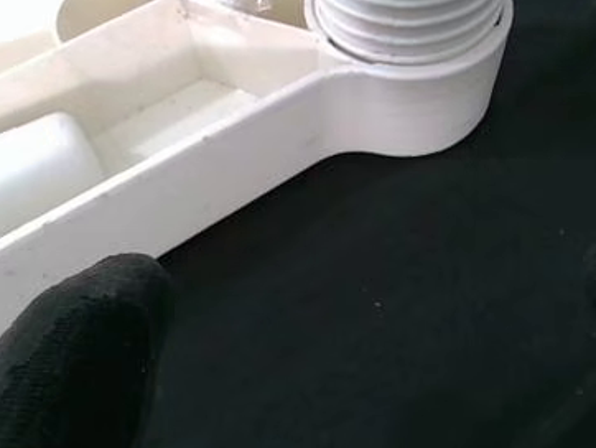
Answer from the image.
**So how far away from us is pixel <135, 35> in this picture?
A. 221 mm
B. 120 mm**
A

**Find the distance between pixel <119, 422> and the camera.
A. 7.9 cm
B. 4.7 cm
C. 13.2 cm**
A

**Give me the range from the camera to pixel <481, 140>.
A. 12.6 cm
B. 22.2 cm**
B

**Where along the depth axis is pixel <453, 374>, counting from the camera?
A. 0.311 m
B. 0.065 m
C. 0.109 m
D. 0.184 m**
D

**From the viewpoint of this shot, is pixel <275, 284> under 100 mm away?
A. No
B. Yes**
A

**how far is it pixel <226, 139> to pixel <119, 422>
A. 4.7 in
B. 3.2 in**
A

